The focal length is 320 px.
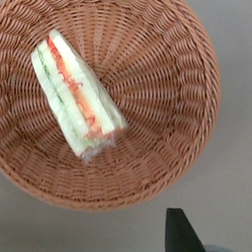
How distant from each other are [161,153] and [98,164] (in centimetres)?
8.7

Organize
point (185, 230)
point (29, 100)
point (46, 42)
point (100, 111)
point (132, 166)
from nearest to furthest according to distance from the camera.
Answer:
point (185, 230)
point (100, 111)
point (46, 42)
point (29, 100)
point (132, 166)

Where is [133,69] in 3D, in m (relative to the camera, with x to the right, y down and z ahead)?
(0.009, -0.070, 0.400)

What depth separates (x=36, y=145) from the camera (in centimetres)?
43.3

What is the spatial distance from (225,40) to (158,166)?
0.18m

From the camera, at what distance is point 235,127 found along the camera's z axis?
45.4 centimetres

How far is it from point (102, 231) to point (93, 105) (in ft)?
0.83

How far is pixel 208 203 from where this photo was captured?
49.0cm

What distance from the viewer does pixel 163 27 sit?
38.1cm

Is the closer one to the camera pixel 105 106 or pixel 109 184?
pixel 105 106

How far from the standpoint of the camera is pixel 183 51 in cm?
38.4

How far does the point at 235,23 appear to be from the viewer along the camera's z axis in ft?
1.34

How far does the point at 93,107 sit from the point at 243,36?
0.23 m

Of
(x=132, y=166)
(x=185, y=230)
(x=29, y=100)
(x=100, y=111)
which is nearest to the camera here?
(x=185, y=230)

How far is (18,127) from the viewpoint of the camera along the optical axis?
41.9 cm

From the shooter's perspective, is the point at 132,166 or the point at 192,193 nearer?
the point at 132,166

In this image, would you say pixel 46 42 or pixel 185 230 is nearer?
pixel 185 230

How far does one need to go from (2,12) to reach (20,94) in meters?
0.11

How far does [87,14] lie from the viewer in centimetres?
38.0

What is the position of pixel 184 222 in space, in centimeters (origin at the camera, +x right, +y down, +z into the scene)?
(2.3, 3.9, 13.4)

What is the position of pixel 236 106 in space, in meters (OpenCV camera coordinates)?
(0.147, -0.026, 0.445)

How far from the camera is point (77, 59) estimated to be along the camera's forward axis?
34.0 centimetres

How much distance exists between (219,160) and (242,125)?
0.06 meters
